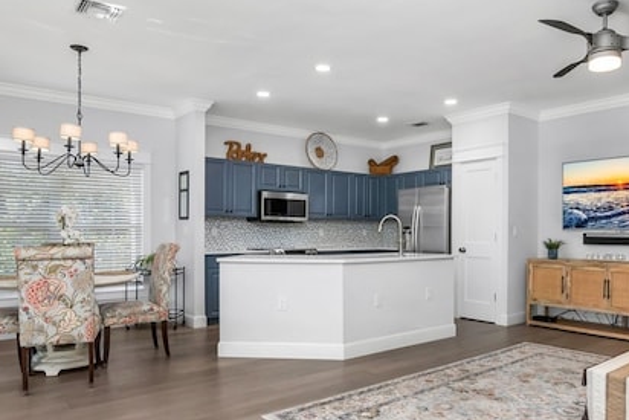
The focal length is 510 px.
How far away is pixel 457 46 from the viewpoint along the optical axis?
4.14m

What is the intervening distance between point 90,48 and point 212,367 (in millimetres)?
2795

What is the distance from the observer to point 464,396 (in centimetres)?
331

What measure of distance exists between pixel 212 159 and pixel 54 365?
3.19 meters

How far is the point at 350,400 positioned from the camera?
3279 millimetres

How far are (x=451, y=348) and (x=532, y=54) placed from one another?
2.74 m

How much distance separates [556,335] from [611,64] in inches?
123

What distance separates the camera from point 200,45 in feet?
14.1

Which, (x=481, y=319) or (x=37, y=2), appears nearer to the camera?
(x=37, y=2)

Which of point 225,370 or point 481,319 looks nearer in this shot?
point 225,370

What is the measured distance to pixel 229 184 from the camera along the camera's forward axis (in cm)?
680

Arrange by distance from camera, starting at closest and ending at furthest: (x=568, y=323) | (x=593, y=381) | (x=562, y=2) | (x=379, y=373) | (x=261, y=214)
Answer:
1. (x=593, y=381)
2. (x=562, y=2)
3. (x=379, y=373)
4. (x=568, y=323)
5. (x=261, y=214)

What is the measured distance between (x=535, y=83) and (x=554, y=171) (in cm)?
152

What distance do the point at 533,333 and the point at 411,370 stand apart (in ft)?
7.08

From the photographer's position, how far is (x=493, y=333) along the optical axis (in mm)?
5369

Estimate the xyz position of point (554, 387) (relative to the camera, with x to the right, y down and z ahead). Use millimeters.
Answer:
(1735, 1278, 3456)

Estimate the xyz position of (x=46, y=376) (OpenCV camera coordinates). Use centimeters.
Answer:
(-206, 130, 413)

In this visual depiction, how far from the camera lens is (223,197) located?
674 cm

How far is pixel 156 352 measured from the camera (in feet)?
15.9

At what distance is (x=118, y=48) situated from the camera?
4422 millimetres

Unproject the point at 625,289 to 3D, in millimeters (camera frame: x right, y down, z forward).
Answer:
(3266, 833, 5008)

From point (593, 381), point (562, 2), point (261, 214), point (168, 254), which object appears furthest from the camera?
point (261, 214)
